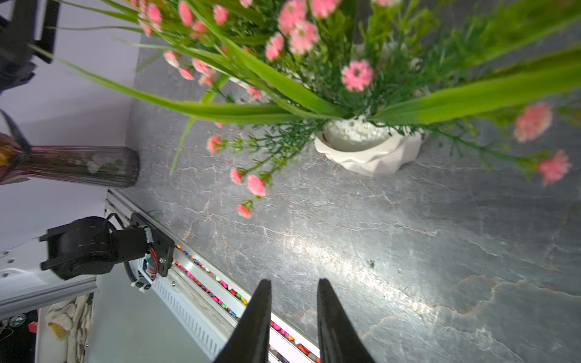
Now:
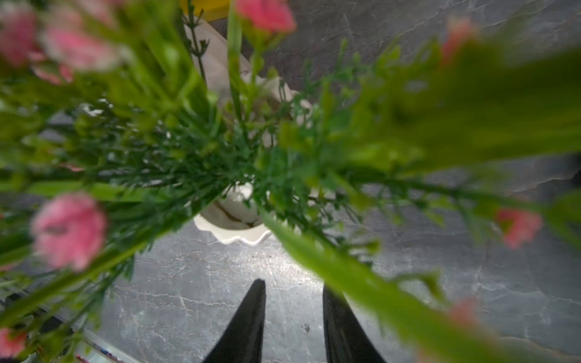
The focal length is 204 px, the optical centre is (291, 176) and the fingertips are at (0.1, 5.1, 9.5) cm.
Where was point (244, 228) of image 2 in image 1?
[356, 151]
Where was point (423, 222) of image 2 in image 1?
[502, 185]
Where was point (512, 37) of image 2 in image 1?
out of view
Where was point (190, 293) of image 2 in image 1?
[272, 225]
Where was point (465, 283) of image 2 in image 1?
[540, 243]
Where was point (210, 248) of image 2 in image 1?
[294, 192]
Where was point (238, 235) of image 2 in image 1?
[351, 156]
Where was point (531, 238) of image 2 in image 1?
out of view
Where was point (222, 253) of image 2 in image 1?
[304, 197]
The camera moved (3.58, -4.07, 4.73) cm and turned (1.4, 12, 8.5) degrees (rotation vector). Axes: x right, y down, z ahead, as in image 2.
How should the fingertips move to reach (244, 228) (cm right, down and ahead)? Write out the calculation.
In image 1: (356, 151)
Lens distortion: small, but non-square pixels can throw off triangulation
Depth: about 10.3 cm
Right of the camera: about -2.4 cm
Down from the camera: about 2.4 cm
From the fingertips = (right, down, depth) - fingertips = (-2.4, 2.4, 10.3) - (0.1, 5.1, 9.5) = (-2.5, -2.7, 0.8) cm
Between the fingers? no
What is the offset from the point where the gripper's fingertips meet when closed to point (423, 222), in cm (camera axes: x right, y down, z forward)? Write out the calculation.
In image 1: (502, 185)
Lens distortion: small
Corrected for the turn = (502, 185) rotated by (-1.4, -12, -8.5) degrees = (428, 165)
Parallax in y = 165 - 222 = -57 px
Pixels from centre = 165 - 176 = -11 px
Depth = (focal length * move down - pixels from centre * move ahead) / parallax = (204 * (-4.07) - (-11) * 4.73) / (-57) = (-830.28 - (-52.03)) / (-57) = -778.25 / (-57) = 13.7 cm
Right of the camera: about 8.9 cm
Down from the camera: about 2.9 cm
From the fingertips = (right, down, depth) - fingertips = (8.9, 2.9, 13.7) - (0.1, 5.1, 9.5) = (8.8, -2.2, 4.2) cm
Between the fingers? no
